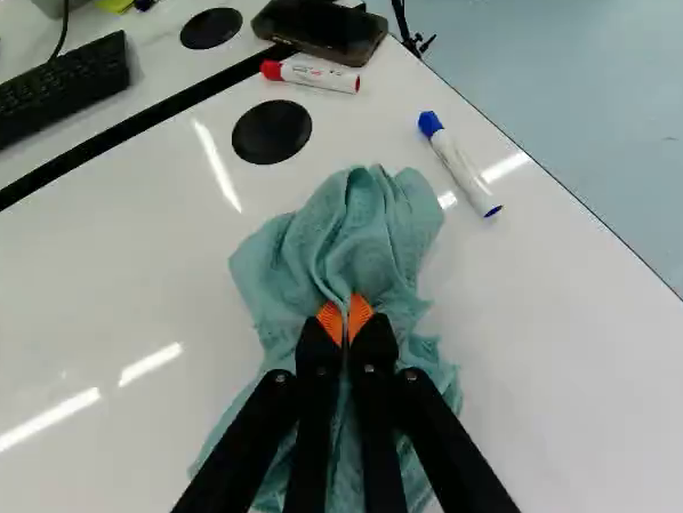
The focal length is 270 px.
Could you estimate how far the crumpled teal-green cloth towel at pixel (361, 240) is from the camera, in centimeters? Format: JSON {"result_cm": 14.5}
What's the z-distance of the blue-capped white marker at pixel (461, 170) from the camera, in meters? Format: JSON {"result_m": 0.242}
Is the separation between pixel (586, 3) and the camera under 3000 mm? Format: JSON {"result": true}
